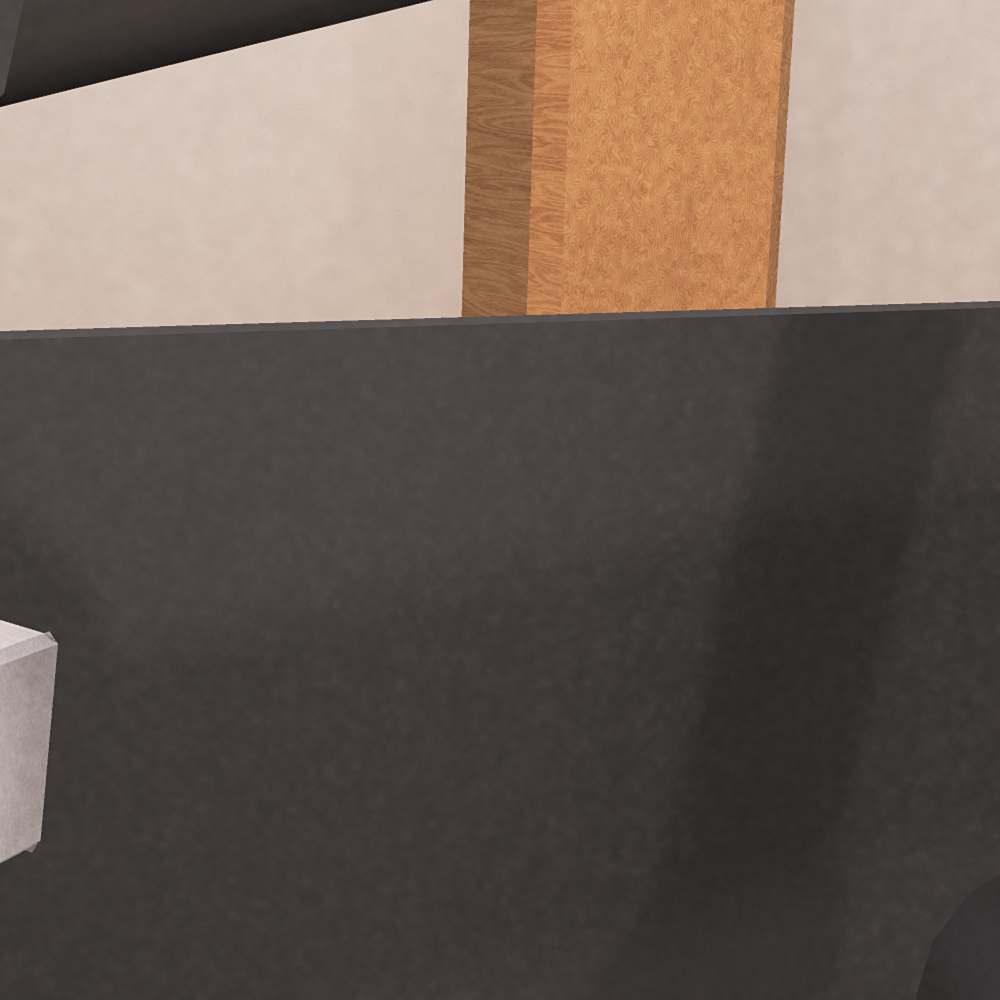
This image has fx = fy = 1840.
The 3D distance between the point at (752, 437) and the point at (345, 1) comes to 36.5 cm.
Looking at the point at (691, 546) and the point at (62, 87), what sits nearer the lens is the point at (62, 87).
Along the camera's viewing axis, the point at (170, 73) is 328.1 cm out.
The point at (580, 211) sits 207.0 cm from the camera.
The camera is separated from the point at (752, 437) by 74.6 cm.
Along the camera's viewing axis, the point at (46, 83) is 40.6 cm out.
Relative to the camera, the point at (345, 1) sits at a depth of 42.0 cm.
